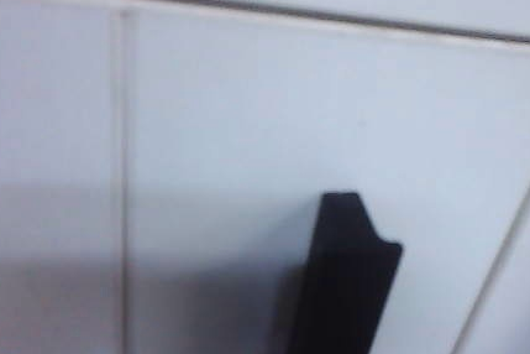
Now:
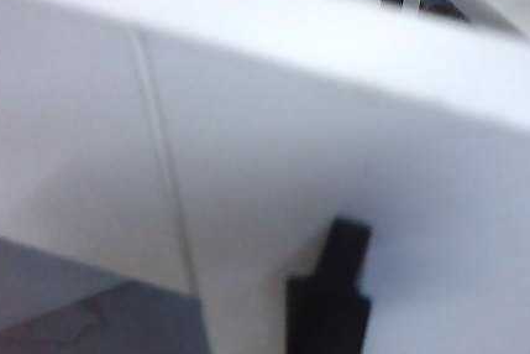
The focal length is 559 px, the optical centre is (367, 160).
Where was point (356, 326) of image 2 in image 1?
moved
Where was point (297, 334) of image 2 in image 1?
moved
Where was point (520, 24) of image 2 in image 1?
out of view
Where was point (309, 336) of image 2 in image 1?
moved
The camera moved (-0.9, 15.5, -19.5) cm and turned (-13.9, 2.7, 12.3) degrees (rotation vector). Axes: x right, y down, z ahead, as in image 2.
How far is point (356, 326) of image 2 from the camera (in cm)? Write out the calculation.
Same point in image 1: it moved, so can't triangulate
Estimated depth ≈ 9.4 cm
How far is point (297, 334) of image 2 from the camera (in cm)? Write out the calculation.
Same point in image 1: it moved, so can't triangulate
Estimated depth ≈ 9.7 cm
